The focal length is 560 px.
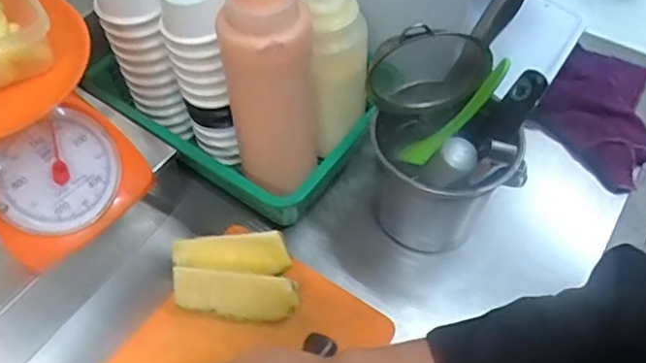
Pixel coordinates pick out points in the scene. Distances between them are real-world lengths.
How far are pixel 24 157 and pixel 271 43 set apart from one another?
225 millimetres

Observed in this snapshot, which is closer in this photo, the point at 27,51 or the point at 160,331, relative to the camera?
the point at 27,51

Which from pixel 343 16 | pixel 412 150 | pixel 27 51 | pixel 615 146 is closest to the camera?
pixel 27 51

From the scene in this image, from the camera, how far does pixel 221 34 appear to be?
0.440 metres

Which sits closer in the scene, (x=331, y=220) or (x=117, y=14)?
(x=117, y=14)

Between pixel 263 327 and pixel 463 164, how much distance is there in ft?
0.772

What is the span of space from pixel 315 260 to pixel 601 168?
341 mm

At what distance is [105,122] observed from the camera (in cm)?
48.5

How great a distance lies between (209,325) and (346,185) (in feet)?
0.710

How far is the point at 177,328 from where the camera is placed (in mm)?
524

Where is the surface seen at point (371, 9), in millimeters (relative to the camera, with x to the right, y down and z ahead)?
(56, -202, 650)

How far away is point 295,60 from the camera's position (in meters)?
0.468

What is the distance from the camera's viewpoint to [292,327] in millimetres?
520

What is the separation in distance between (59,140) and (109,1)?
140mm

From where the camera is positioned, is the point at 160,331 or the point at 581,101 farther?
the point at 581,101

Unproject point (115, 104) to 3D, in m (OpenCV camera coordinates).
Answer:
(-0.217, -0.081, 0.576)

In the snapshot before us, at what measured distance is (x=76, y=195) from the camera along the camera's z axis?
0.479 m

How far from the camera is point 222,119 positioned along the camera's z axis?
0.589m

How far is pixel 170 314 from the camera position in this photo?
20.83 inches

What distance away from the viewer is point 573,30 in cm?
74.4

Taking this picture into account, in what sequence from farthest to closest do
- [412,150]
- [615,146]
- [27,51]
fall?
[615,146] > [412,150] > [27,51]

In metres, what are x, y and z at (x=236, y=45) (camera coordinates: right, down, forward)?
(-0.068, -0.107, 0.432)

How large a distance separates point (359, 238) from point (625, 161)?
0.314 metres
